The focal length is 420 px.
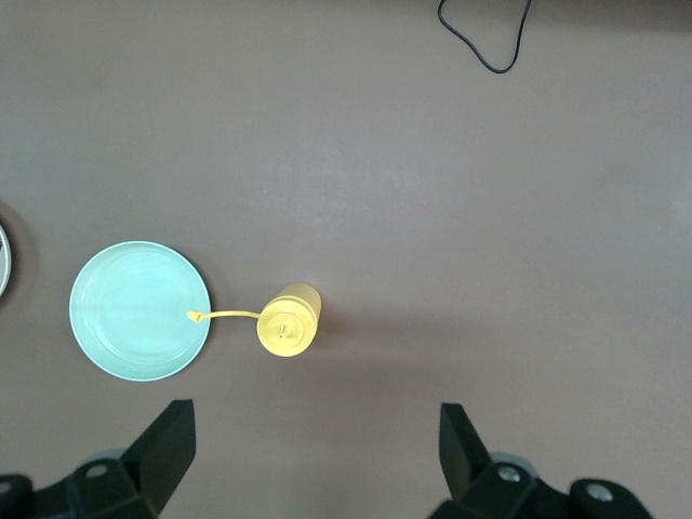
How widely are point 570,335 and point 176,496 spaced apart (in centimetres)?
63.4

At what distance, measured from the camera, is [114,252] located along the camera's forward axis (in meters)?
0.581

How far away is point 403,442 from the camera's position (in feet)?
2.030

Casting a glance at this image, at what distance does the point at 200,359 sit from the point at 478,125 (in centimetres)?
52.4

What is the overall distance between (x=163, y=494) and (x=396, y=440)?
546 millimetres

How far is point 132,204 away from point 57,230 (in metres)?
0.116

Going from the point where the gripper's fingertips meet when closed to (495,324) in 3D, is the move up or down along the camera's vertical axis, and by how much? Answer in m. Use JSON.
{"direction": "down", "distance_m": 0.033}

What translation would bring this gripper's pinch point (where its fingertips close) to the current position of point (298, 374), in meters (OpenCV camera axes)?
(-0.062, 0.106, 0.449)

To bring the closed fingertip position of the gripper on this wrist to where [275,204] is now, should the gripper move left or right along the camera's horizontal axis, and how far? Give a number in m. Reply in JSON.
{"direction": "left", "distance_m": 0.094}

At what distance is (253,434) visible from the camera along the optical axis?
618 millimetres

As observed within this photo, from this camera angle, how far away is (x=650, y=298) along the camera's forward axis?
608 millimetres

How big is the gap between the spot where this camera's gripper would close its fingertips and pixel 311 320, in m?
0.284

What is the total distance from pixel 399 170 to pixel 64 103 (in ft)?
1.597

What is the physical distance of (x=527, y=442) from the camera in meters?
0.620

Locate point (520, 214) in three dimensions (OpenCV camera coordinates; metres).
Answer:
(0.248, -0.067, 0.601)

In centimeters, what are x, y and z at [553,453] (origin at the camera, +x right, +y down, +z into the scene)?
(30.6, 28.8, 62.1)

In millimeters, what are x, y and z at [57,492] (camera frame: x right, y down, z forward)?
(-73, 58, 104)

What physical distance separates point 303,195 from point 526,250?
0.331 metres

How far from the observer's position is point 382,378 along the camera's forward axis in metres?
0.613

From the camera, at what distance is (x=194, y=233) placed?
60.1 centimetres

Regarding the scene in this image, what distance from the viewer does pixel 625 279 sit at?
1.990 feet

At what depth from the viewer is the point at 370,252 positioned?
60.3 cm
